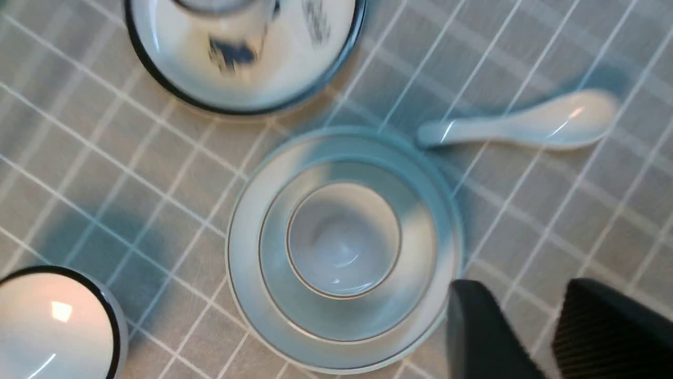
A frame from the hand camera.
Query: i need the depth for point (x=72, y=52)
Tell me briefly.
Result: Estimated at 39.8 centimetres.
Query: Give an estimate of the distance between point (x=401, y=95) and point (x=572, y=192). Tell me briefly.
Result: roughly 15.6 centimetres
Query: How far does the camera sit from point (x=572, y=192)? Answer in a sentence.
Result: That's 37.9 centimetres.
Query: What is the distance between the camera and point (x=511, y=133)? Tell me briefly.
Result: 37.7 centimetres, roughly.
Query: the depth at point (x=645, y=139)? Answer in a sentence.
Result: That's 38.1 centimetres.
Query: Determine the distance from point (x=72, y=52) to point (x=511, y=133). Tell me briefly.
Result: Roughly 36.6 centimetres in a straight line.
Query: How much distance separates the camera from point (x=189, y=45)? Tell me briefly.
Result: 39.0 centimetres, roughly.
